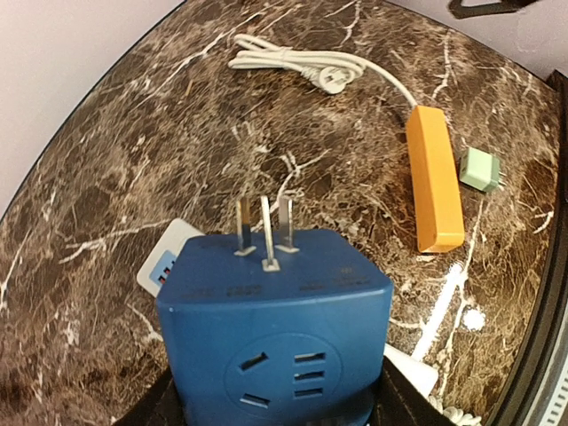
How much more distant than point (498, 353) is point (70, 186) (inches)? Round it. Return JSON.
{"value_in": 4}
